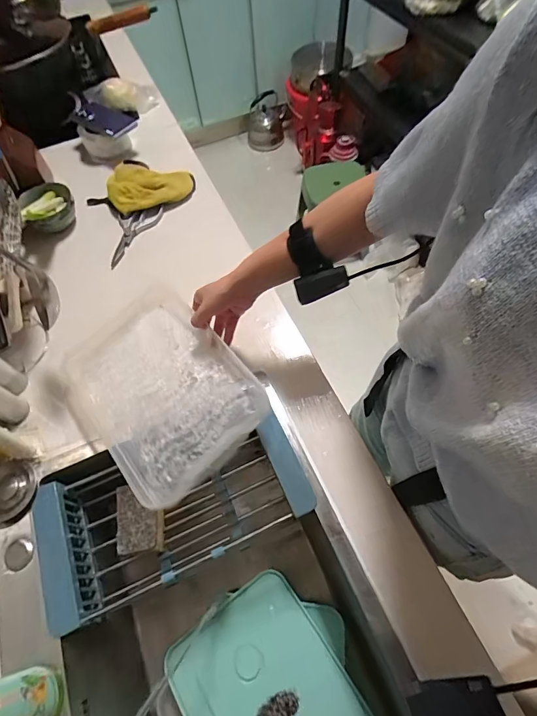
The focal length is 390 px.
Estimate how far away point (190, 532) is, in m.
0.52
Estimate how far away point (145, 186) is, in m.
0.83
